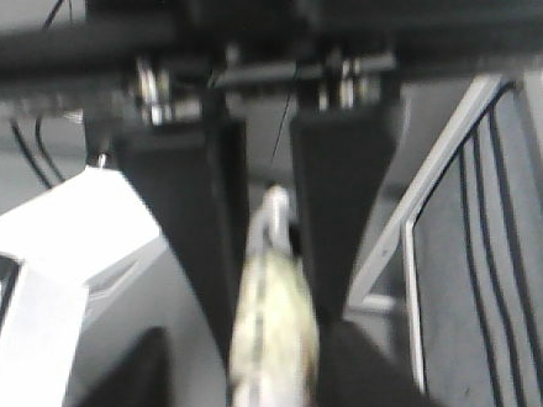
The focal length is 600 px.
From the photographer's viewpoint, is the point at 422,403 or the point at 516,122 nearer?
the point at 422,403

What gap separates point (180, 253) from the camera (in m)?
0.12

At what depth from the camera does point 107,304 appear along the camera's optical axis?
1.828ft

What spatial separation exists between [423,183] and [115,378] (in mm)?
800

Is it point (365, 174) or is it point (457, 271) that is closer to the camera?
point (365, 174)

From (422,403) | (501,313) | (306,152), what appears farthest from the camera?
(501,313)

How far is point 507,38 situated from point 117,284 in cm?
46.4

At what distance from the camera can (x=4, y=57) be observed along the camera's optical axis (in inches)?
4.74

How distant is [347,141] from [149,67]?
4.3 cm

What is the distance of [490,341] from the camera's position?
0.61 m

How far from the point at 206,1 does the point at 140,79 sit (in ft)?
0.09

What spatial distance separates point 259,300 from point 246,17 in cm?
4.9

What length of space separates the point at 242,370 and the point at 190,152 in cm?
4.3

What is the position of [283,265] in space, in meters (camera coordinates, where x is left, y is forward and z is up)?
(-0.002, 0.113, -0.012)

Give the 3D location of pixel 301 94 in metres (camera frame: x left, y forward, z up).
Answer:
(-0.006, 0.121, 0.022)

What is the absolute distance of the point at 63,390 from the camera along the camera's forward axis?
0.17 m

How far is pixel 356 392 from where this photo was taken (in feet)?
0.28

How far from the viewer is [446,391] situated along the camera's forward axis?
0.70 m

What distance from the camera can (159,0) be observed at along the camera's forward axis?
0.11 m

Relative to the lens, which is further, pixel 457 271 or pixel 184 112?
pixel 457 271

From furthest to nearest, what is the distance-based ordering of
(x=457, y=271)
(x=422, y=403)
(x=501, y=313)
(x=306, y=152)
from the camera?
1. (x=457, y=271)
2. (x=501, y=313)
3. (x=306, y=152)
4. (x=422, y=403)

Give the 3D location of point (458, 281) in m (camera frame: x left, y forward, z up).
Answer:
(-0.215, 0.703, -0.090)

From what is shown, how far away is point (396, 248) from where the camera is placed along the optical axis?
1030 millimetres
